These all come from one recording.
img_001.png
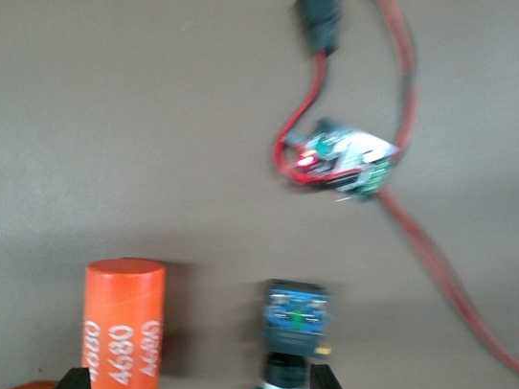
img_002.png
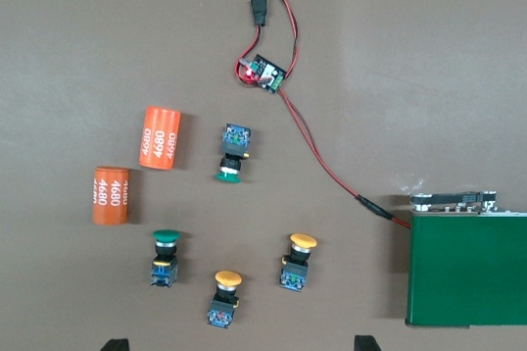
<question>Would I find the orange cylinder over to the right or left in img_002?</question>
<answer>Left.</answer>
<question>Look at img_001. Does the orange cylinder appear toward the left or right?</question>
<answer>Left.</answer>
